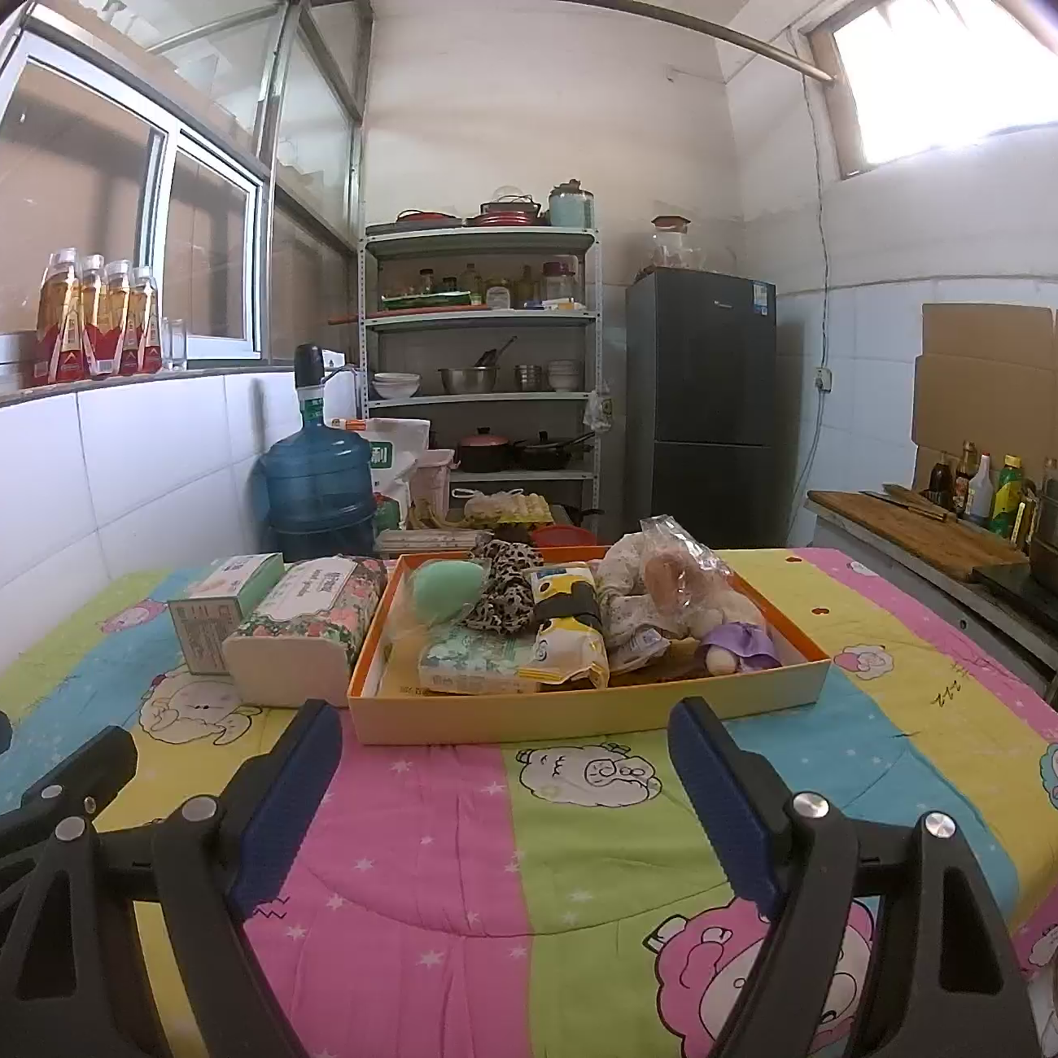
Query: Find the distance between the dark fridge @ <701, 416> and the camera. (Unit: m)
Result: 1.860 m
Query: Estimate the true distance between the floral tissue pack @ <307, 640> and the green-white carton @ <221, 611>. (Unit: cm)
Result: 9.0 cm
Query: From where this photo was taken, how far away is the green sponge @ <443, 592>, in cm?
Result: 34.3 cm
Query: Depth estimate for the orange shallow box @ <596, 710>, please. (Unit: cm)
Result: 26.6 cm
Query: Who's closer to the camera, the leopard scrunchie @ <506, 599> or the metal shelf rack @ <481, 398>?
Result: the leopard scrunchie
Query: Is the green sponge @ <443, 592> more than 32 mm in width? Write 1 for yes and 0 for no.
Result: 1
